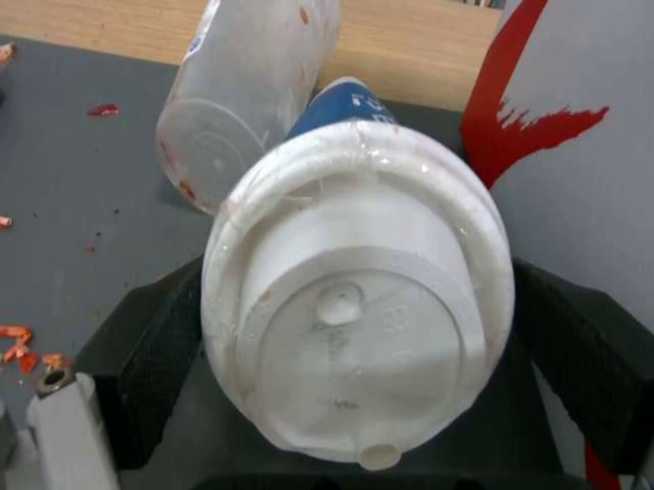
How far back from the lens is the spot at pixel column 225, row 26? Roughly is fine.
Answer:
It's 0.16 meters away.
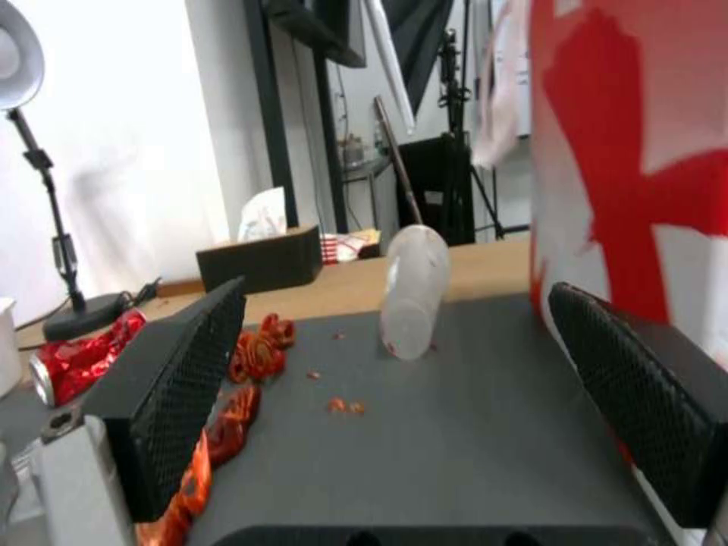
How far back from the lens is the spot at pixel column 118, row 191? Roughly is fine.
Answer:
It's 0.85 meters away.
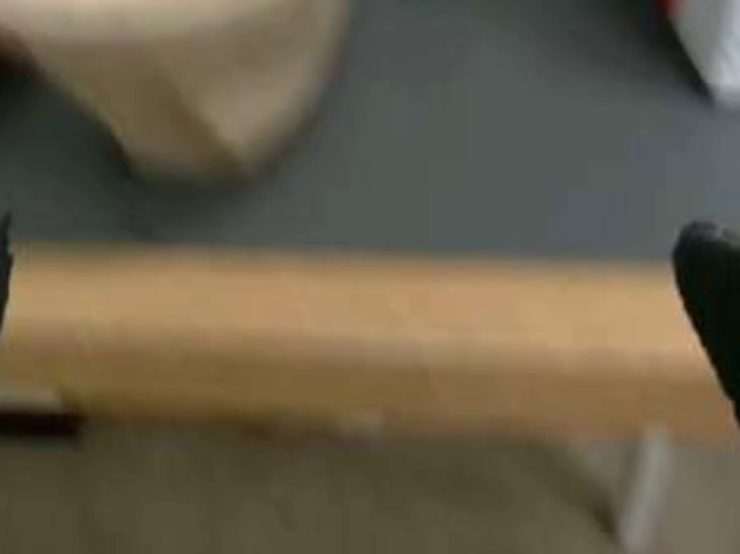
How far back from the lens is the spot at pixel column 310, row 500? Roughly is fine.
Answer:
It's 1.20 meters away.
